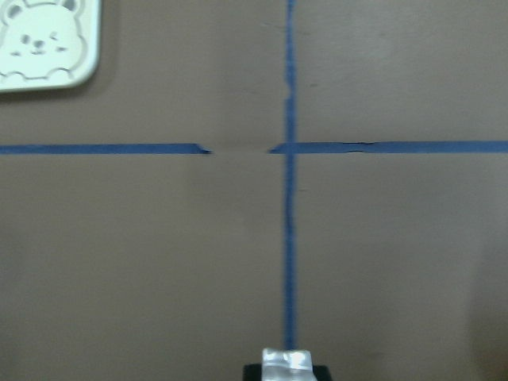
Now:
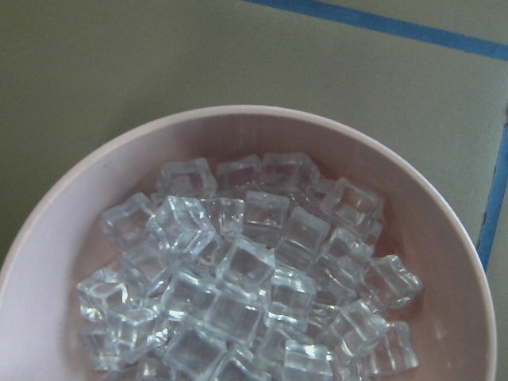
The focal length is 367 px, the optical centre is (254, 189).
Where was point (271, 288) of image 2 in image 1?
out of view
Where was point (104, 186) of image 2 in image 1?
out of view
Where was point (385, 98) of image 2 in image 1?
out of view
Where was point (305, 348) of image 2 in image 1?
out of view
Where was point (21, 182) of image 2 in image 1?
[407, 328]
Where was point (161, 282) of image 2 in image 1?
out of view
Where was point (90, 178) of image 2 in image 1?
out of view
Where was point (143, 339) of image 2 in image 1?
out of view
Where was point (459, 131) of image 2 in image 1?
out of view
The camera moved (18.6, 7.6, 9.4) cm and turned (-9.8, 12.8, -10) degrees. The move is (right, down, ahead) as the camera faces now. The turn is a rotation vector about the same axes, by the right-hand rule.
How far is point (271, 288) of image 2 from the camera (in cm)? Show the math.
Match in image 1: out of view, so can't triangulate
Estimated depth ≈ 18.1 cm
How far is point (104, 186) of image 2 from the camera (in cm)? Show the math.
Match in image 1: out of view, so can't triangulate
Estimated depth ≈ 16.2 cm
